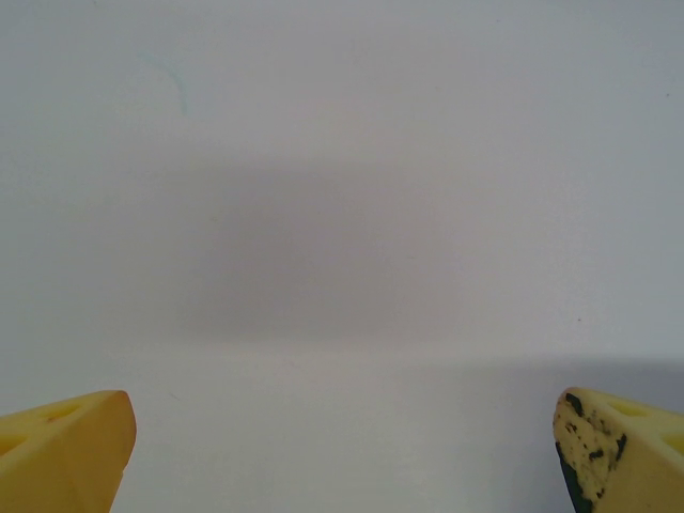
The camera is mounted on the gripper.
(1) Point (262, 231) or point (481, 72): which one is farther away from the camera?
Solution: Comparing point (262, 231) with point (481, 72), the object at greater depth is point (481, 72).
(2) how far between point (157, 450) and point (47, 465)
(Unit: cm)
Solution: The segment joining point (157, 450) and point (47, 465) has a length of 12.7 centimeters.
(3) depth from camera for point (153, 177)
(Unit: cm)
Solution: The camera is separated from point (153, 177) by 23.2 centimeters.
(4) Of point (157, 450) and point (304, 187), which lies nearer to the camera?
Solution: The nearer to the camera, of point (157, 450) and point (304, 187), is point (157, 450).
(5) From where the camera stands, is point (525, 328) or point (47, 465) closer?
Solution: Of point (525, 328) and point (47, 465), the shallower in depth is point (47, 465).
